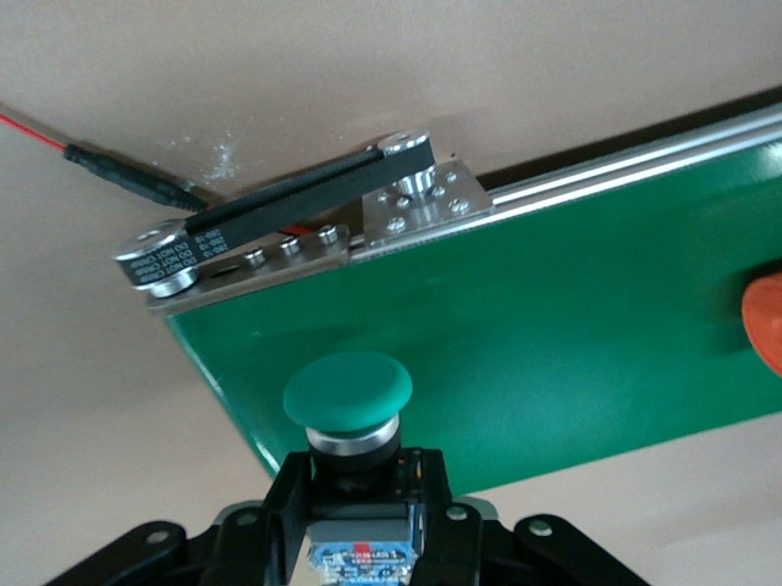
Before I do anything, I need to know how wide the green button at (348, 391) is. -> My estimate is 37 millimetres.
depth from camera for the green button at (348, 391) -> Maybe 137 millimetres.
